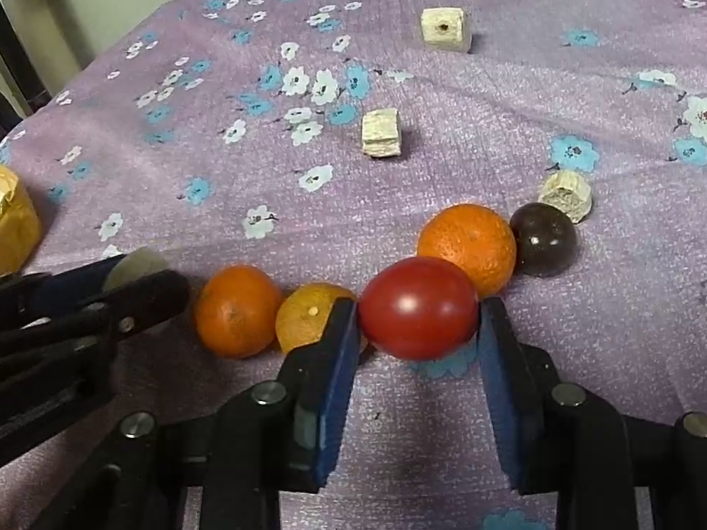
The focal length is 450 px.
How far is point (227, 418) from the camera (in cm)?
6.7
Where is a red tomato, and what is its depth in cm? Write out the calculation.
Location: (418, 308)
Edge pixels: (358, 308), (478, 308)
Apparent size = 478 - 358 = 120 px
Real size ≈ 3.0 cm
Depth = focal length · real size / apparent size = 450 · 3.0 / 120 = 11.2 cm
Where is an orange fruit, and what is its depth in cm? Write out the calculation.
Location: (470, 236)
Edge pixels: (433, 217), (512, 271)
Apparent size = √((512 - 433)² + (271 - 217)²) = 96 px
Real size ≈ 3.1 cm
Depth = focal length · real size / apparent size = 450 · 3.1 / 96 = 14.5 cm
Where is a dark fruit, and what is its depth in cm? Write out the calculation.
Location: (546, 233)
Edge pixels: (539, 202), (551, 276)
Apparent size = √((551 - 539)² + (276 - 202)²) = 75 px
Real size ≈ 2.6 cm
Depth = focal length · real size / apparent size = 450 · 2.6 / 75 = 15.6 cm
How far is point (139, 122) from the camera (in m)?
0.299
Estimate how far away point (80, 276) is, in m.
0.140
